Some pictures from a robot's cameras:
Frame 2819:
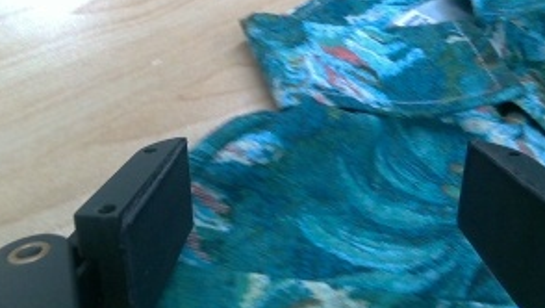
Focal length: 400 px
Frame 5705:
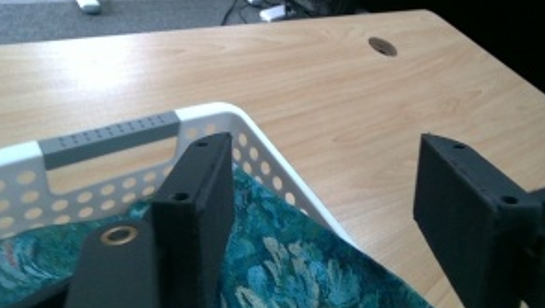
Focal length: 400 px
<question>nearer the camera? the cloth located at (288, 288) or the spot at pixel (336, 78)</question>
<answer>cloth located at (288, 288)</answer>
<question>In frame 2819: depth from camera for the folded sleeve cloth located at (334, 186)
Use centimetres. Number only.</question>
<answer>11.9</answer>
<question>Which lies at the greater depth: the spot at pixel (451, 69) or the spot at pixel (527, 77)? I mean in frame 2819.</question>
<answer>spot at pixel (527, 77)</answer>
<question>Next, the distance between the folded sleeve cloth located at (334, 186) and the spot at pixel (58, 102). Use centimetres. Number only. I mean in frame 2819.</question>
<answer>9.4</answer>
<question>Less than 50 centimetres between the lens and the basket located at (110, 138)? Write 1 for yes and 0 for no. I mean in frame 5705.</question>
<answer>1</answer>
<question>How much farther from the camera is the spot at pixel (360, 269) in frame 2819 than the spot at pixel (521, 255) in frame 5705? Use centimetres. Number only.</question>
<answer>4.0</answer>
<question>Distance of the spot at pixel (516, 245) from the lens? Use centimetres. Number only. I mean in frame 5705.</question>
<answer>6.8</answer>
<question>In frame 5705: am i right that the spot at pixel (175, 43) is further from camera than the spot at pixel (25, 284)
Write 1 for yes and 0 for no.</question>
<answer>1</answer>
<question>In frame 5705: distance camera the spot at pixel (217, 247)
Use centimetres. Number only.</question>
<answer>8.5</answer>
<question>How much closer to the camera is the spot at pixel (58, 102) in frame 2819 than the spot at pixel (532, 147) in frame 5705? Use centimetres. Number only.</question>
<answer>38.5</answer>
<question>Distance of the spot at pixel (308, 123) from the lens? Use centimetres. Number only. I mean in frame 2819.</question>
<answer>11.8</answer>
